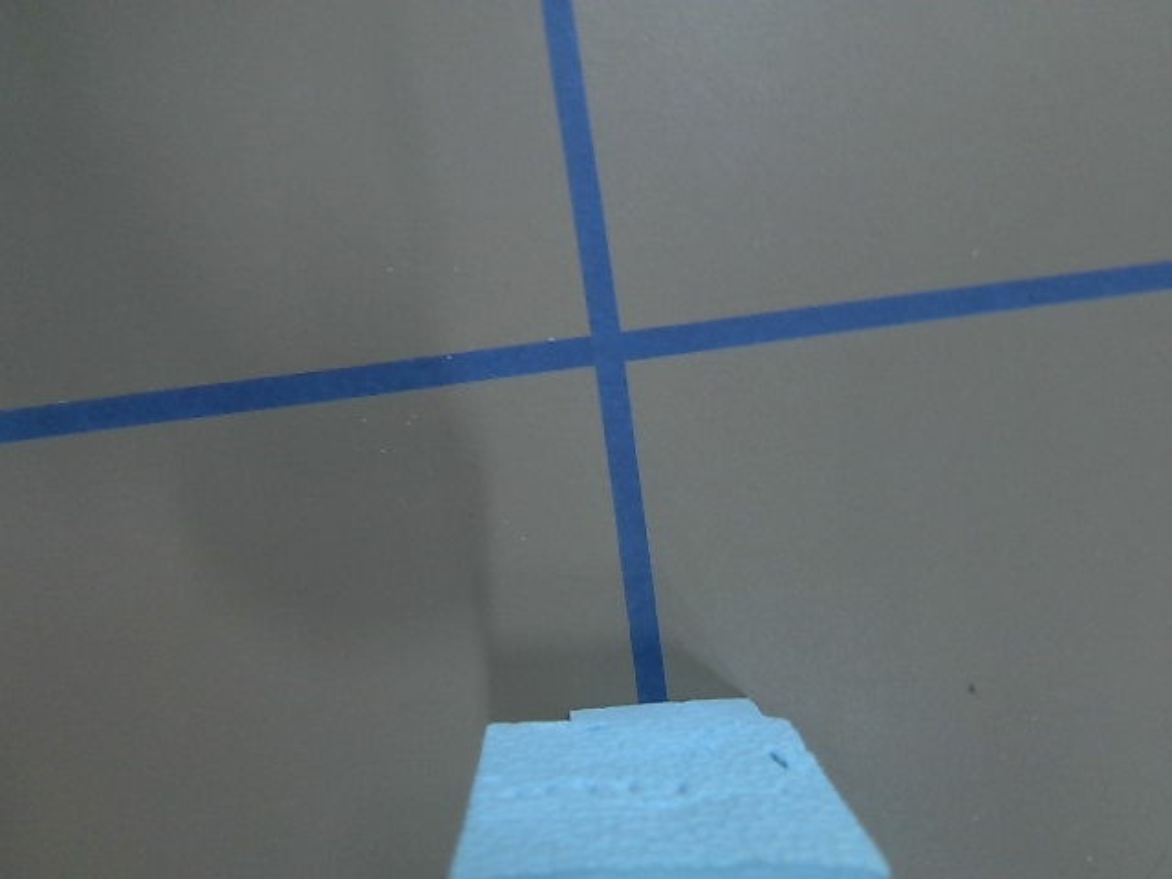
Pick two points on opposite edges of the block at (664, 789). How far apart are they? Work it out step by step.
Actual span ≈ 8.1 cm
Edge pixels: (473, 789), (834, 789)
Apparent span = 834 - 473 = 361 px
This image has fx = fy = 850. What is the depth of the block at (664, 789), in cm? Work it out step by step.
Distance = focal length × actual span / apparent span = 850 × 8.1 / 361 = 19.1 cm
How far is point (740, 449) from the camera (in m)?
0.280
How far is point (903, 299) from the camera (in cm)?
28.3
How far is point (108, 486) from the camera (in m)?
0.261
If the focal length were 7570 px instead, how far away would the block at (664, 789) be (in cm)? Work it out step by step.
Distance = focal length × actual span / apparent span = 7570 × 8.1 / 361 = 169.9 cm
